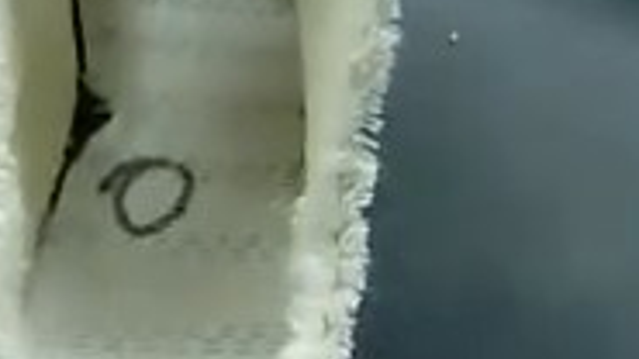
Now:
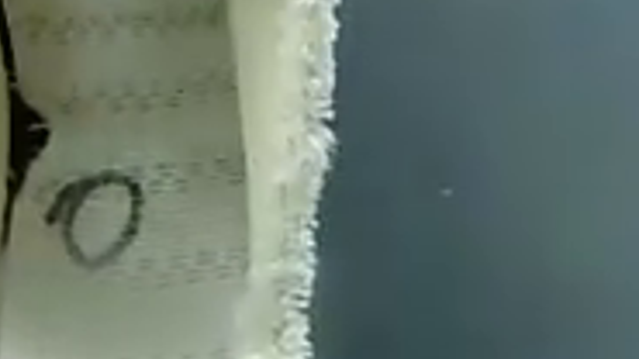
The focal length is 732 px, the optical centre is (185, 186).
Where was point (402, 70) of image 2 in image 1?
[439, 127]
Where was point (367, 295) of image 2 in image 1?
[403, 311]
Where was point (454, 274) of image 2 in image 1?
[487, 305]
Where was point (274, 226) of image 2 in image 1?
[342, 116]
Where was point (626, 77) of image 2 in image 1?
out of view
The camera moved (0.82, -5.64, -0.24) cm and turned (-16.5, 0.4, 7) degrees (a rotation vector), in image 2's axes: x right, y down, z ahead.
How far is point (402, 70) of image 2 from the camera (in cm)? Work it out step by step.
Same point in image 1: (439, 127)
Lens distortion: too large to triangulate
Estimated depth ≈ 21.2 cm
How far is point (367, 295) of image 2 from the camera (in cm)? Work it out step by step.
Same point in image 1: (403, 311)
Lens distortion: too large to triangulate
Estimated depth ≈ 18.8 cm
